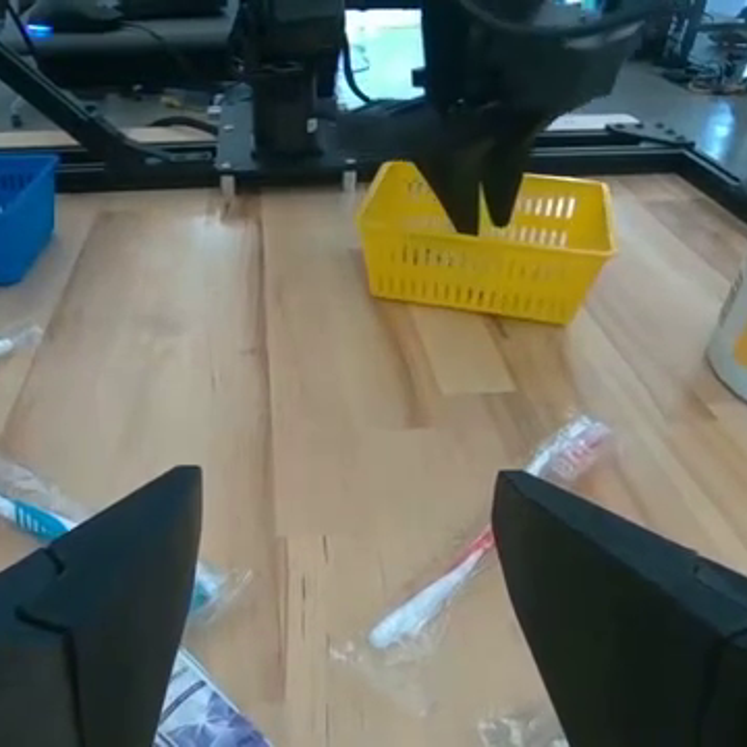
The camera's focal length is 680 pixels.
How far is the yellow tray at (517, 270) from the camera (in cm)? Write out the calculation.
Physical size: about 14.2 cm
Opposite edges: (360, 231), (610, 255)
Size in pixels = sqrt((610 - 360)^2 + (255 - 231)^2) = 251 px
Depth = focal length * physical size / size in pixels = 680 * 14.2 / 251 = 38.5 cm
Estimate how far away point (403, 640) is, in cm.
25.0
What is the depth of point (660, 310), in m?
0.432
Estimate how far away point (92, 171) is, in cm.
59.0
